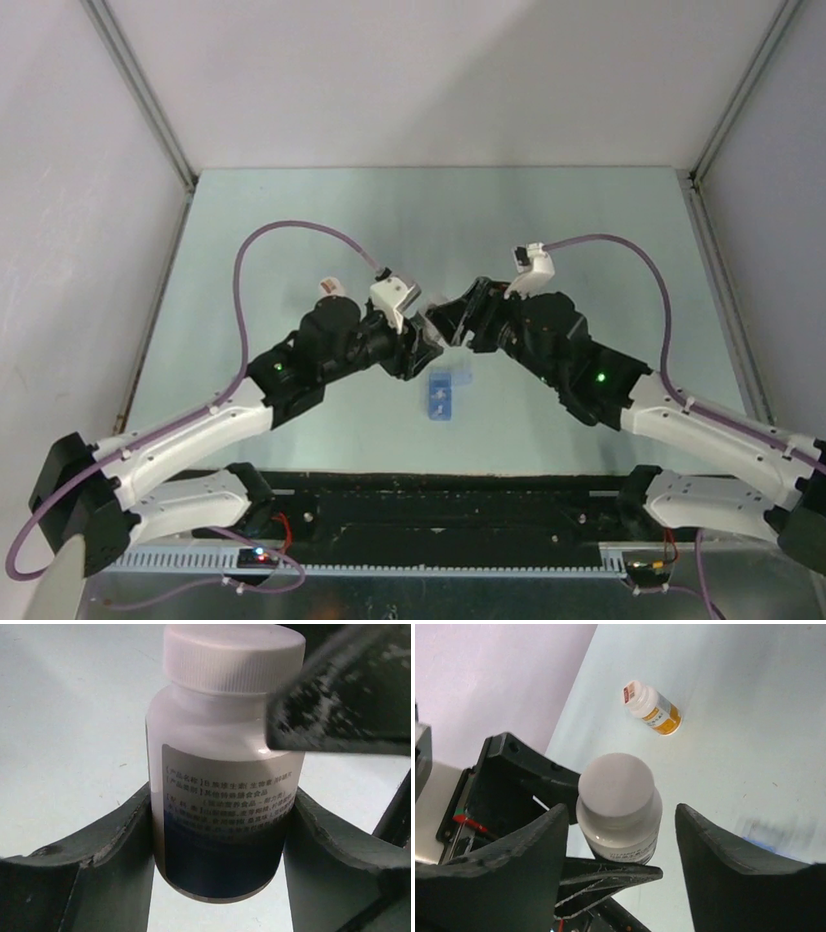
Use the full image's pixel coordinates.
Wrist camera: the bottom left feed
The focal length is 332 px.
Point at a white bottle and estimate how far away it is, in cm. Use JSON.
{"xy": [226, 724], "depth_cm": 8.5}
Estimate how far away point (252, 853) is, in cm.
10.3
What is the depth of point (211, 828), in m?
0.096
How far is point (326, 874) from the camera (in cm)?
8.3
